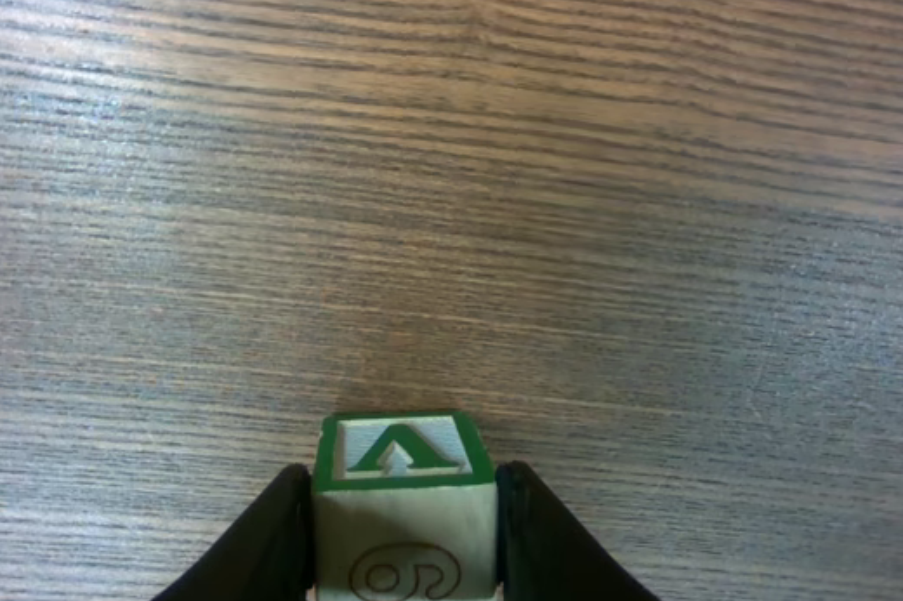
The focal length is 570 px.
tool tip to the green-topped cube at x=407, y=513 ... 0.9 centimetres.
